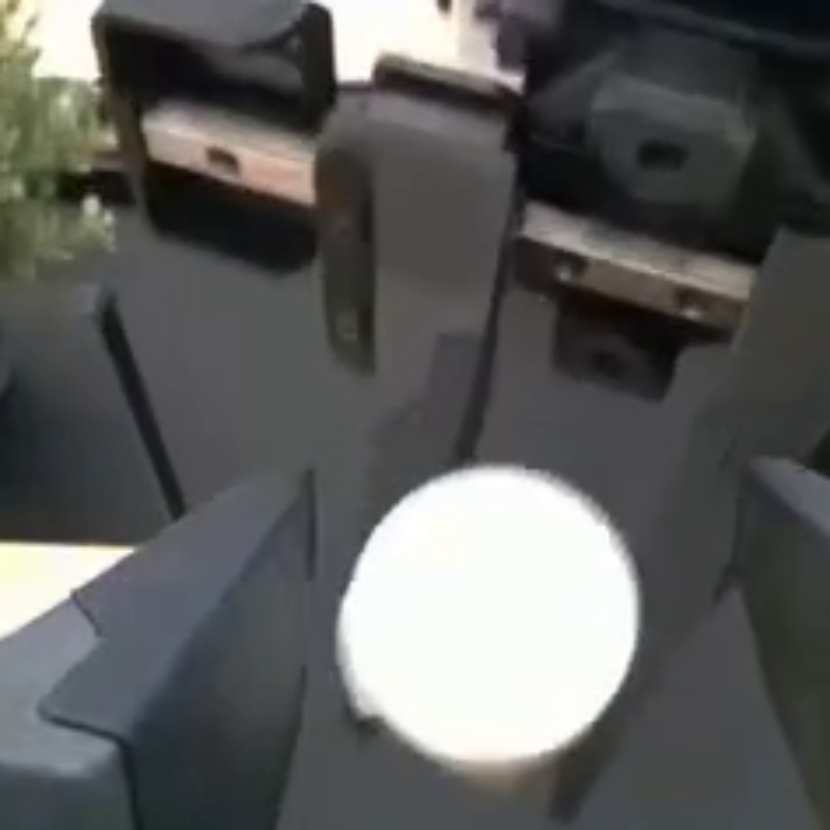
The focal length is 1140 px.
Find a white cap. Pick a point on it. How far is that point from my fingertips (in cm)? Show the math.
Where the fingertips would meet: at (528, 524), depth ~ 11.0 cm
White cap: at (488, 632), depth ~ 10.1 cm
Ahead = object depth - fingertip depth = 10.1 - 11.0 = -0.9 cm
Right of the fingertips ~ -0.4 cm
Down from the fingertips ~ 0.8 cm
Straight-line distance = sqrt(ahead**2 + right**2 + down**2) = sqrt((-0.9)**2 + (-0.4)**2 + 0.8**2) = 1.3 cm
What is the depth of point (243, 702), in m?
0.08
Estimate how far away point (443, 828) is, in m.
0.37
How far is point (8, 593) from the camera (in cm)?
37.7
